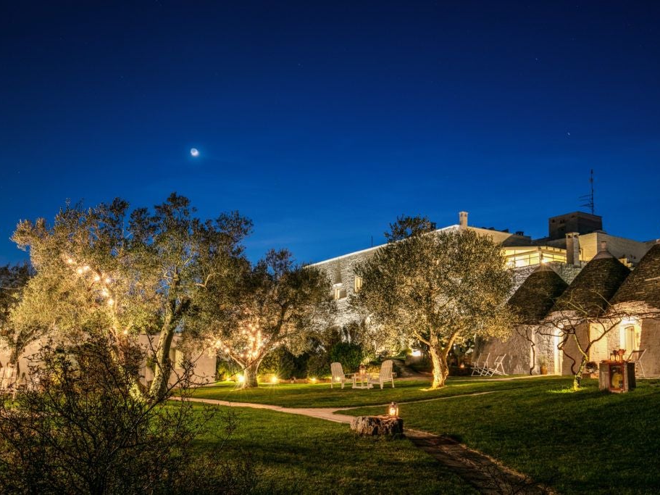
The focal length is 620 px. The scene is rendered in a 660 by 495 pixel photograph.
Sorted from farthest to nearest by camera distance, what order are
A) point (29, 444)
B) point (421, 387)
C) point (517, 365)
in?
point (517, 365) > point (421, 387) > point (29, 444)

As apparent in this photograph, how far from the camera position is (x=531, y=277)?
28.1 meters

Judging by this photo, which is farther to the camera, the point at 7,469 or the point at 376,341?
the point at 376,341

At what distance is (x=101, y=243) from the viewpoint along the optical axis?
17.0 m

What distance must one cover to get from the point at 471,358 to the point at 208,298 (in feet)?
53.1

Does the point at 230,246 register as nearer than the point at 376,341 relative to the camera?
Yes

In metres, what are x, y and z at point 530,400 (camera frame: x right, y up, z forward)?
(4.81, -3.66, 14.82)

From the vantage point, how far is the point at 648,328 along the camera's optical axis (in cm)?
2223

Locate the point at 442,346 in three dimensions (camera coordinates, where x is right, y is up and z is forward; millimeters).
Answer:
(4165, -3682, 23020)

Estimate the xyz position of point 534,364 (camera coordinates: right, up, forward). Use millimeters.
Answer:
(8764, -5036, 26541)

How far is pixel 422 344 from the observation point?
88.0 ft

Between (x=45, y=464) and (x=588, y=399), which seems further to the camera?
(x=588, y=399)

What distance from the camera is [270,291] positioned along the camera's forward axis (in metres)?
26.0

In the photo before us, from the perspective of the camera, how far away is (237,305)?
980 inches

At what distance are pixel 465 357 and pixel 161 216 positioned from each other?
18.1m

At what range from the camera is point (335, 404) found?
1797 cm

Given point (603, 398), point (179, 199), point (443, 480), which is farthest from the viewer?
point (179, 199)

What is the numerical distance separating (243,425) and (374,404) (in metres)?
5.37

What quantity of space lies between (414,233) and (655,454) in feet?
47.9

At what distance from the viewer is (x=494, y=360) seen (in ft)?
92.0

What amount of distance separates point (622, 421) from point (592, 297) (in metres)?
14.3

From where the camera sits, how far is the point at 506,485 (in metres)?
7.69

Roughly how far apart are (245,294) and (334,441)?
14287 mm
